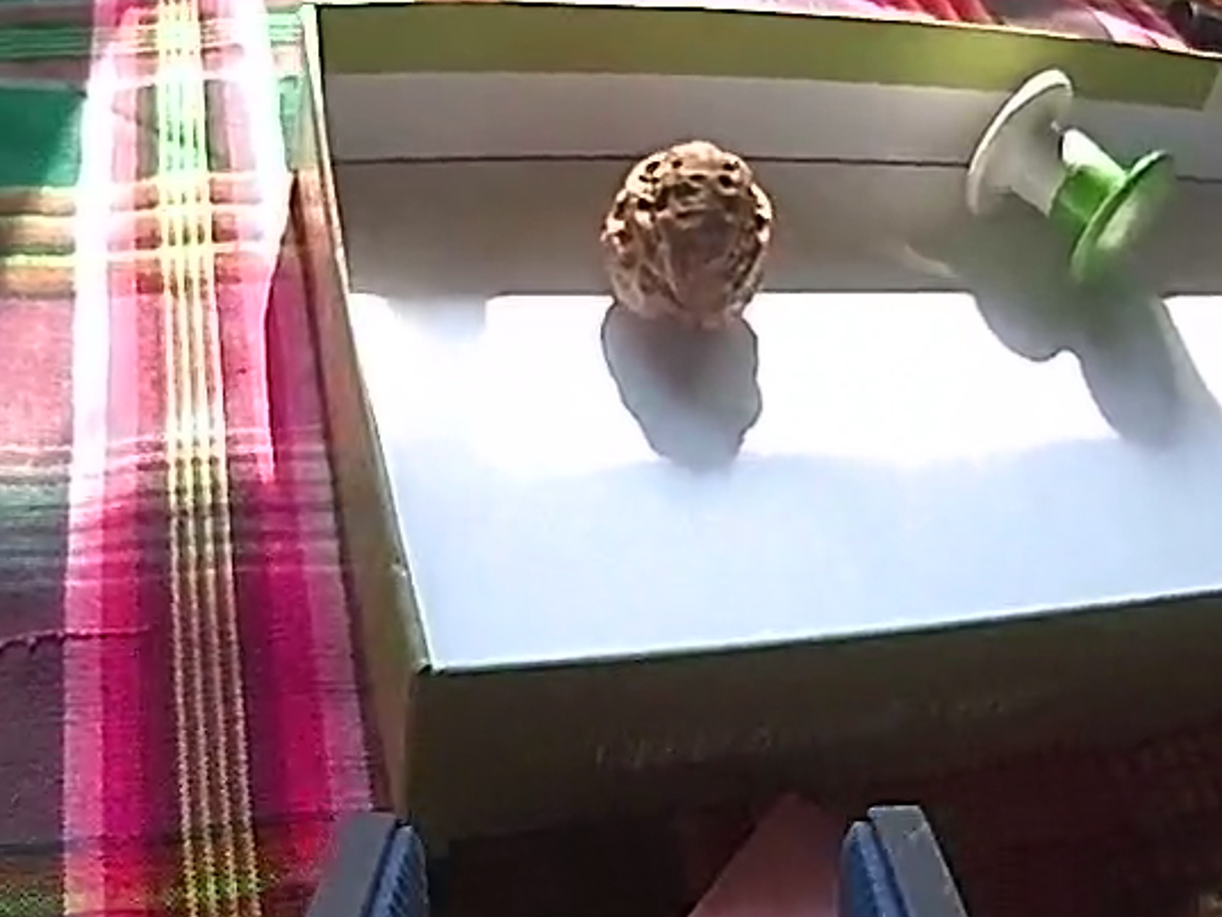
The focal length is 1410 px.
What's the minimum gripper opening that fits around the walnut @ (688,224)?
around 2.7 cm
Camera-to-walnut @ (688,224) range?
around 22.4 cm
